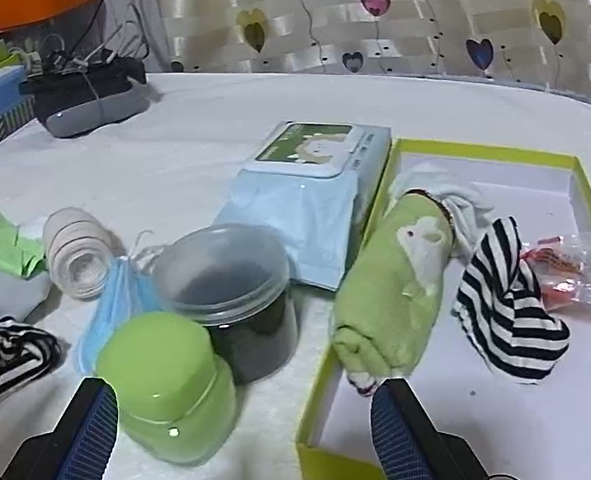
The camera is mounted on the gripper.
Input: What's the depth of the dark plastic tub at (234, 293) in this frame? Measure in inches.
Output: ~9.4 inches.
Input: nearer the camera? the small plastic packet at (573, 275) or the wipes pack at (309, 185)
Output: The small plastic packet.
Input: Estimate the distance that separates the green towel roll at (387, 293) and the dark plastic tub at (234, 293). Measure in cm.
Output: ~7.3 centimetres.
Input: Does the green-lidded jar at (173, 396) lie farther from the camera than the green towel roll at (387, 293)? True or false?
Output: False.
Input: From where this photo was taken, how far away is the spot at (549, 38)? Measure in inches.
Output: ~26.9 inches.
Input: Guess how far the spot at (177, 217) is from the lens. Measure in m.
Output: ~0.399 metres.
